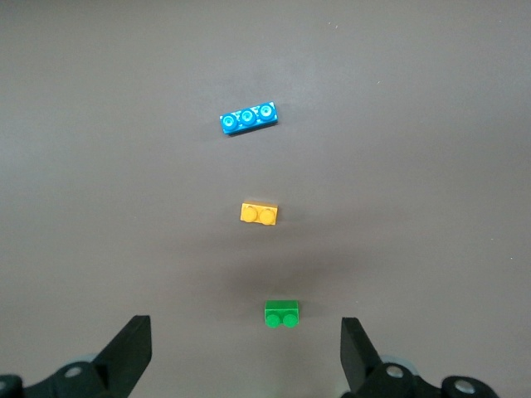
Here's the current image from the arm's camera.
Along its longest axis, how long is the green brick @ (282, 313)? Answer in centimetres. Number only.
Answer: 6.5
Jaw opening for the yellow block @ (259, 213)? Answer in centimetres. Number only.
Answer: 3.6
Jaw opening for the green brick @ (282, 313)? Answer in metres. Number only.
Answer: 0.044
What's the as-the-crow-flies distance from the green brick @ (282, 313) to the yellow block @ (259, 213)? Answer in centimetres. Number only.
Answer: 19.5
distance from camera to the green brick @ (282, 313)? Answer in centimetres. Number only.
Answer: 59.5
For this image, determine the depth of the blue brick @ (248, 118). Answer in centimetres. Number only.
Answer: 53.4
